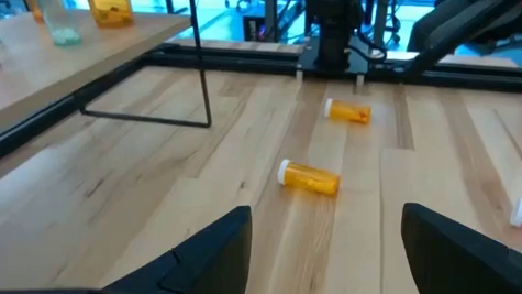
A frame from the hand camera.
* **which farther the teal bottle at pixel 49,1 or the wooden tabletop at pixel 136,195:** wooden tabletop
* **which farther point 380,289 or point 483,202:** point 483,202
* **which farther the shelf at pixel 60,73 or point 92,26:** point 92,26
